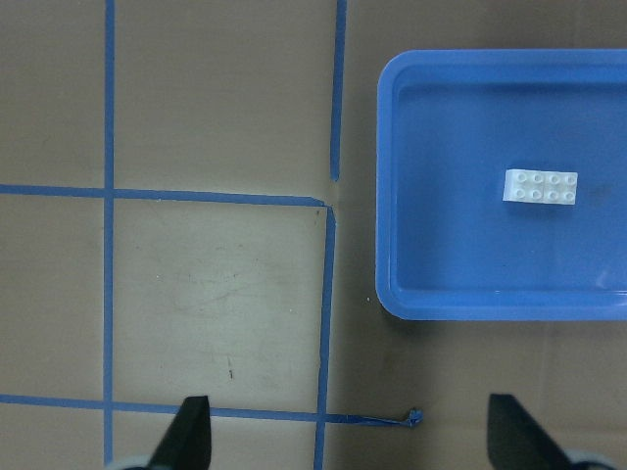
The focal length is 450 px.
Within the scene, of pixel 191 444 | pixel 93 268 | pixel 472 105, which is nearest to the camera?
pixel 191 444

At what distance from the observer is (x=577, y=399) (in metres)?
0.497

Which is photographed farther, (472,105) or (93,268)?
(93,268)

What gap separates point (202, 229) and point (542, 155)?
36.6cm

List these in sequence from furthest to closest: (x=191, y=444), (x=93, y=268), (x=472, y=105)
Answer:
(x=93, y=268) > (x=472, y=105) > (x=191, y=444)

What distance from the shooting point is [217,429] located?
1.681ft

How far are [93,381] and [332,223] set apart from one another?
1.058ft

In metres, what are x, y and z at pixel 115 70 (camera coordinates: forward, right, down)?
(0.475, -0.210, -0.175)

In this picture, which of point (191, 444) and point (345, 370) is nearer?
point (191, 444)

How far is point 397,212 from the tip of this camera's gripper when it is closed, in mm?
338

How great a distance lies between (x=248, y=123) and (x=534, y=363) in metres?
0.402

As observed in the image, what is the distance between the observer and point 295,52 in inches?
18.44

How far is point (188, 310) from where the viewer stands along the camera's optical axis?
0.499 meters

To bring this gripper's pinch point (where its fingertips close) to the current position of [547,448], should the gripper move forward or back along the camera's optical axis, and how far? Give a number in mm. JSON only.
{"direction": "back", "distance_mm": 49}

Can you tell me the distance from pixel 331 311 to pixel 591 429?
316 mm

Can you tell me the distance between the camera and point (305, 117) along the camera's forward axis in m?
0.475

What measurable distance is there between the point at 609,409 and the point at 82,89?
2.184 ft

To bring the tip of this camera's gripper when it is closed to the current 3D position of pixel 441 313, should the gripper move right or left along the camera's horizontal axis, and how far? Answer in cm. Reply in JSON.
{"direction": "right", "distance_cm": 11.5}

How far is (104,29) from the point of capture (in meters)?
0.472

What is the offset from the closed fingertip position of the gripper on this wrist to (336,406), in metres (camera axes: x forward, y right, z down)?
(0.345, 0.010, 0.132)

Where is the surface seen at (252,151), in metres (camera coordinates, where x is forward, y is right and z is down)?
(0.480, -0.067, -0.091)

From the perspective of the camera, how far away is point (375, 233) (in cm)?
48.4

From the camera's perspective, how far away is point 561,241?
47.9 centimetres

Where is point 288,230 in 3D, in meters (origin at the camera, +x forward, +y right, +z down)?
(0.487, -0.029, -0.007)

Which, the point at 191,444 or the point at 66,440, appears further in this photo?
the point at 66,440

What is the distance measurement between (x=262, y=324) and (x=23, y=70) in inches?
14.62

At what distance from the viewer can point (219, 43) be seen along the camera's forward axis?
1.540 feet
